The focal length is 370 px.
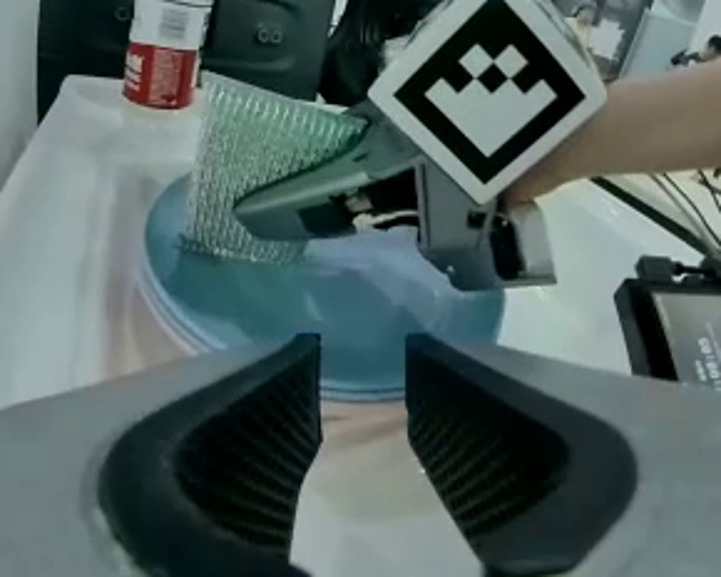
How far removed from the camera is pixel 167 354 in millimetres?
181

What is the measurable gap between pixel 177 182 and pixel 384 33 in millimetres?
789

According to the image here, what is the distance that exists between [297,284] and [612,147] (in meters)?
0.200

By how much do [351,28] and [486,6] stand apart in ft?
2.946

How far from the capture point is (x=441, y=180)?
0.146m

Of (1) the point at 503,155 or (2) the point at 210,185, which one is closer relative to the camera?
(1) the point at 503,155

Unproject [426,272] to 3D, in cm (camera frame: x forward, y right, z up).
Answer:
(30.3, 5.2, 1.2)

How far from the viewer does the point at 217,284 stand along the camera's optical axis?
0.222 m

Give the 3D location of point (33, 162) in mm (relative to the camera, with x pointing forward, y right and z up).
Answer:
(204, -229, 68)

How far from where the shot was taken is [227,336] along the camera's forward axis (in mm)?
189

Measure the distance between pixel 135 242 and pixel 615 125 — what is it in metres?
0.270

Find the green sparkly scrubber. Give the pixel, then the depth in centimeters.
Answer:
(249, 170), 20.0 centimeters

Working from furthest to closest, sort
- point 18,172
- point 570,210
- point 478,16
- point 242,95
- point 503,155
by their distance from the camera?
point 570,210 → point 18,172 → point 242,95 → point 503,155 → point 478,16

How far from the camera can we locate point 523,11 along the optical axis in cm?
9.3

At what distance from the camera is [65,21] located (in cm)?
35.9

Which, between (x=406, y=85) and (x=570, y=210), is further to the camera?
(x=570, y=210)

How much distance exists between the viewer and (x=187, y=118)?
30.2cm

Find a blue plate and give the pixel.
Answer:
(369, 309)

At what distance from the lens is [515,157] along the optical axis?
0.128m
